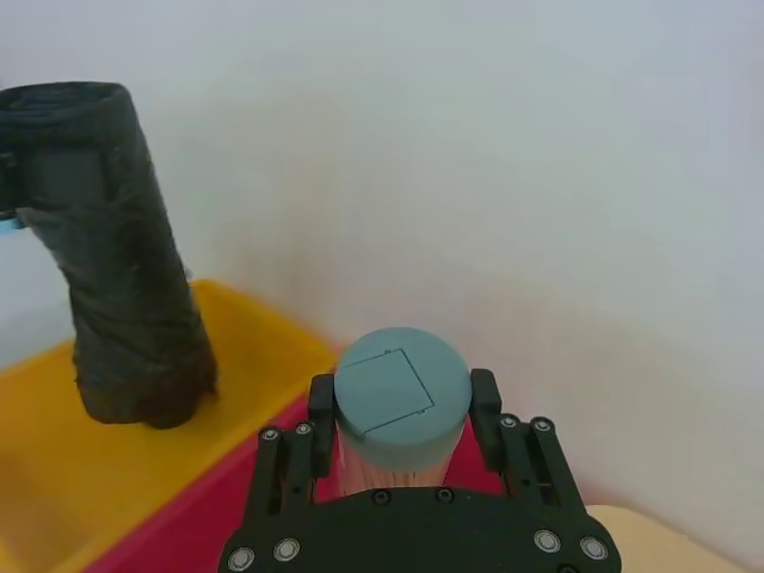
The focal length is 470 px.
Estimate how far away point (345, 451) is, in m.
0.174
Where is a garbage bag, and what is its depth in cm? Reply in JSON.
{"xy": [78, 179], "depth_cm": 16.7}
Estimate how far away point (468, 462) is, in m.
0.349
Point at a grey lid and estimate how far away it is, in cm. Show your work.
Location: (401, 382)
Edge pixels: (402, 327), (402, 468)
Size in the image = 468 - 327 = 141 px
True size ~ 5.2 cm
Distance = focal length * true size / size in the image = 470 * 5.2 / 141 = 17.3 cm
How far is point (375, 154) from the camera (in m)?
0.321
